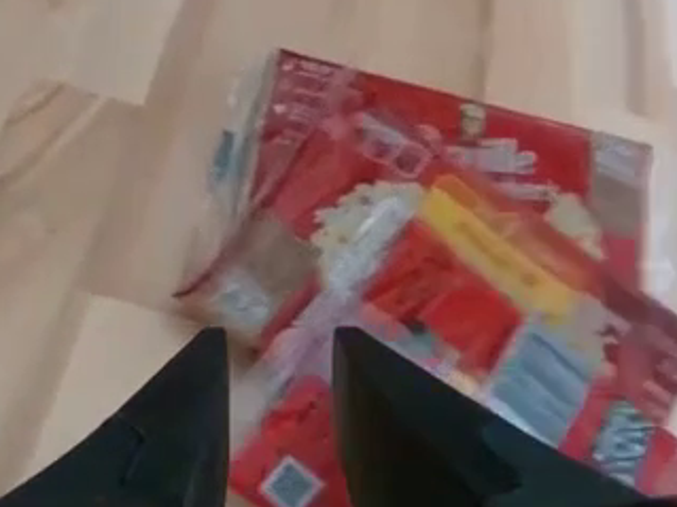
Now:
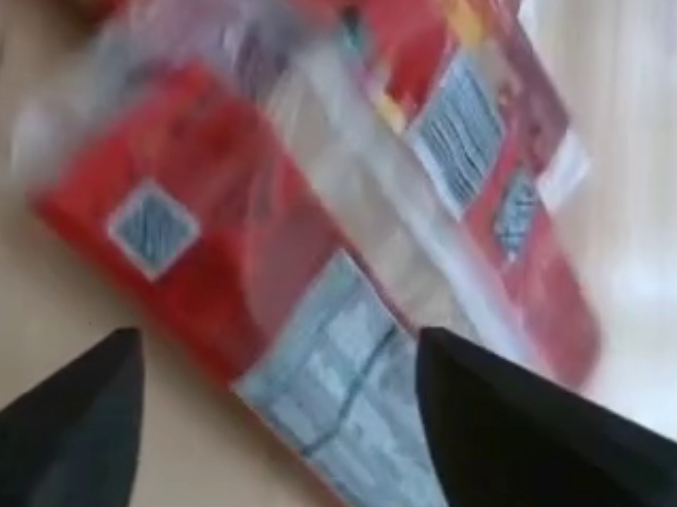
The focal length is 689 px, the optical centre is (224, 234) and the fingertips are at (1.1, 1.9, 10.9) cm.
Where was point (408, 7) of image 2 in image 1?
[469, 304]
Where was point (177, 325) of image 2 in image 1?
out of view
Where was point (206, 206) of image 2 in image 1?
[322, 467]
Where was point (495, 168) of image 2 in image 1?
[585, 406]
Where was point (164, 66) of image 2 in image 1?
[287, 385]
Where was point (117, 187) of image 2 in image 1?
[269, 461]
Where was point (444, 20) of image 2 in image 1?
[509, 303]
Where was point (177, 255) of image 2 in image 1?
[307, 500]
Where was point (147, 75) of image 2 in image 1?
[280, 391]
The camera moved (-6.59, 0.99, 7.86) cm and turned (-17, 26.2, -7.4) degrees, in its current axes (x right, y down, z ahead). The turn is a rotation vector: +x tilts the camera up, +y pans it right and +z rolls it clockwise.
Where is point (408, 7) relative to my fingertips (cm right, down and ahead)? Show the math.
Match in image 1: (469, 304)
Lens distortion: small
Corrected for the turn = (469, 304) rotated by (17, -26.2, 7.4) degrees = (146, 106)
Disparity in x = 146 - 408 = -262 px
Pixels from centre = 146 - 224 = -78 px
Depth = (focal length · move right - pixels from centre · move ahead) / disparity = (689 · (-6.59) - (-78) · 7.86) / (-262) = (-4540.51 - (-613.08)) / (-262) = -3927.43 / (-262) = 15.0 cm
Right of the camera = (x - centre x) · depth / focal length = (408 - 224) · 15.0 / 689 = 4.0 cm
Down from the camera = (y - centre y) · depth / focal length = (7 - 234) · 15.0 / 689 = -4.9 cm
Offset = (right, down, depth) - fingertips = (4.0, -4.9, 15.0) - (1.1, 1.9, 10.9) = (2.9, -6.8, 4.1) cm
Between the fingers? no
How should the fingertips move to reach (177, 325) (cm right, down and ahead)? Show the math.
Match in image 1: out of view, so can't triangulate
Depth ≈ 12.0 cm
Right of the camera = (x - centre x) · depth / focal length = (177 - 224) · 12.0 / 689 = -0.8 cm
Down from the camera = (y - centre y) · depth / focal length = (325 - 234) · 12.0 / 689 = 1.6 cm
Offset = (right, down, depth) - fingertips = (-0.8, 1.6, 12.0) - (1.1, 1.9, 10.9) = (-1.9, -0.3, 1.1) cm
Between the fingers? maybe
